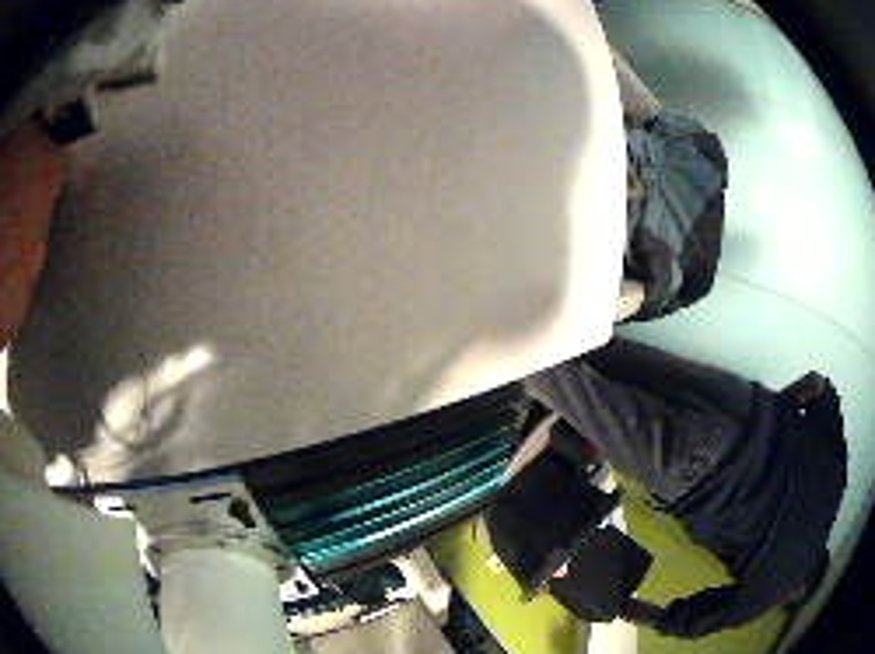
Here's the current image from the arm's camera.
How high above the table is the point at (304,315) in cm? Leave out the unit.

0.0

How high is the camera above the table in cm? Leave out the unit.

9.3

